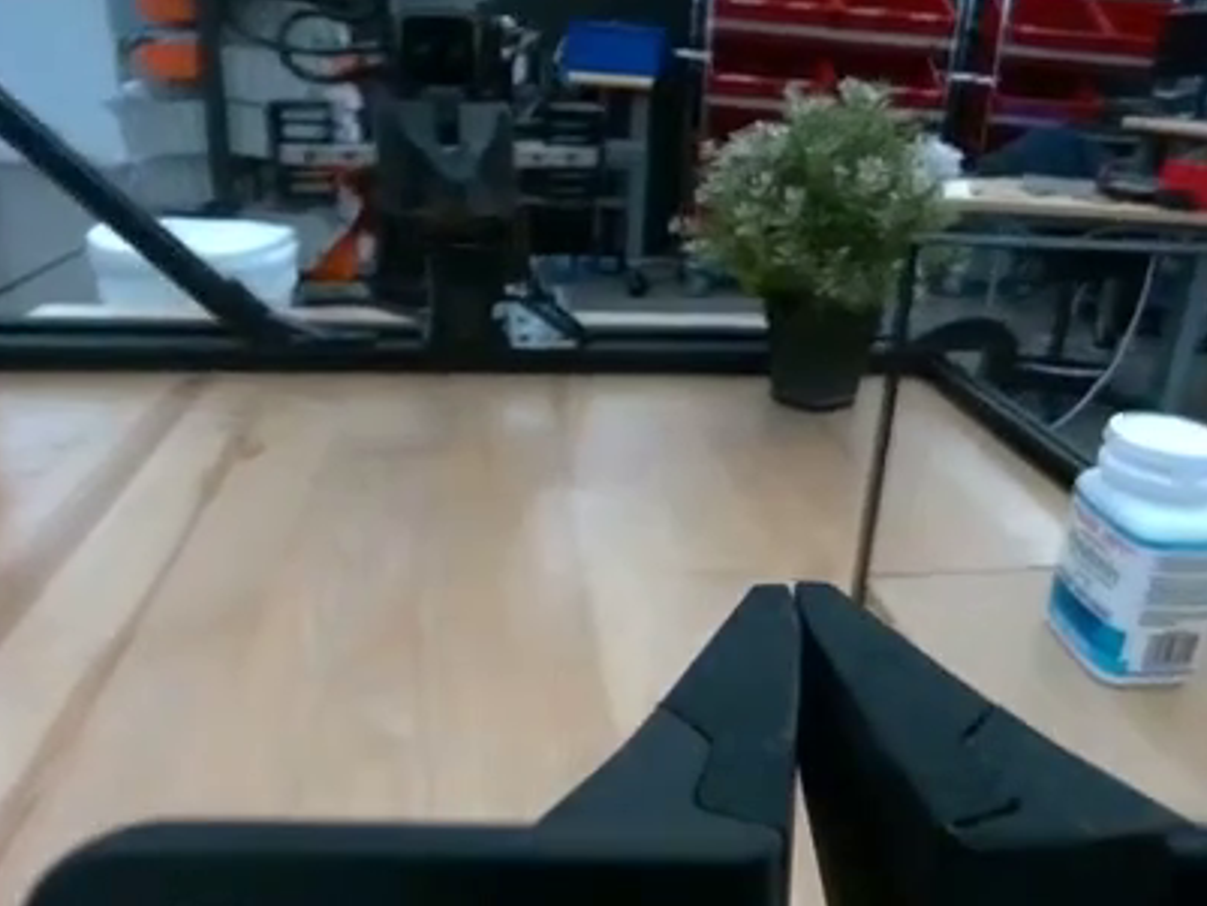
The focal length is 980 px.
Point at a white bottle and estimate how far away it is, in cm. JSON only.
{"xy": [1148, 543], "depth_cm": 30.6}
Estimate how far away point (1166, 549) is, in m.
0.305
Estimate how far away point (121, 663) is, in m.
0.377
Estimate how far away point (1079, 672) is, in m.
0.336
